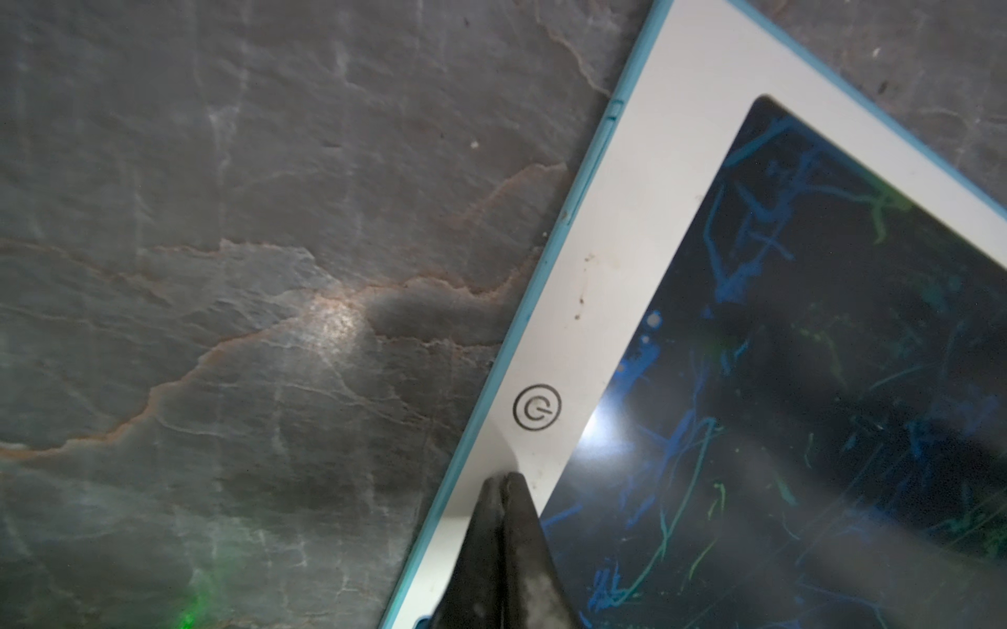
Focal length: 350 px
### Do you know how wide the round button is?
~1.3cm

